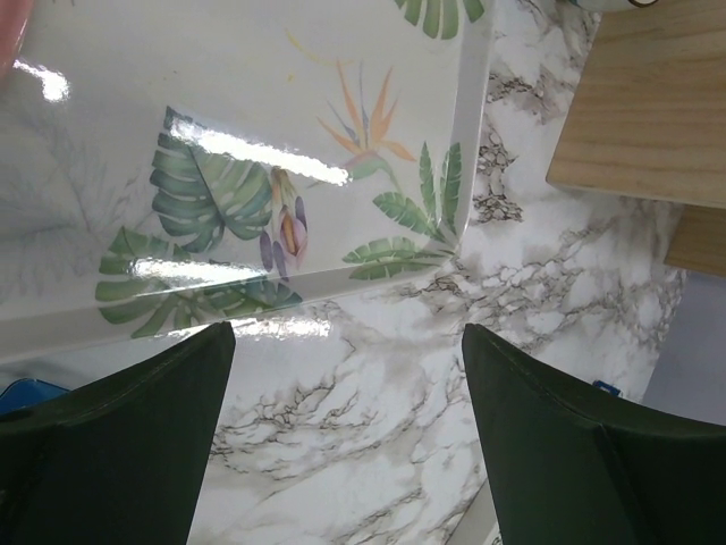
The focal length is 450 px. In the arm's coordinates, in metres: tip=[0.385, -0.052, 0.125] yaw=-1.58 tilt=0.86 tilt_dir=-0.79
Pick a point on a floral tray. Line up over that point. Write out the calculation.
Floral tray: at (216, 159)
Going straight down, the gripper lands at: (227, 269)
Gap right in the image ~ -0.002 m
Gap up in the image ~ 0.054 m
Image right, in the arm's axes = (cos(yaw), sin(yaw)) = (cos(-1.58), sin(-1.58)) = (-0.009, -1.000)
Image up, in the arm's axes = (-sin(yaw), cos(yaw)) = (1.000, -0.009)
Move = gap right * image right + gap up * image up = -0.002 * (-0.009, -1.000) + 0.054 * (1.000, -0.009) = (0.054, 0.002) m
New position = tip + move = (0.385, -0.052) + (0.054, 0.002) = (0.439, -0.050) m
Distance to move = sqrt(0.054**2 + 0.002**2) = 0.054 m
Lined up before moving (within 0.02 m)? 0.054 >= 0.02, so no
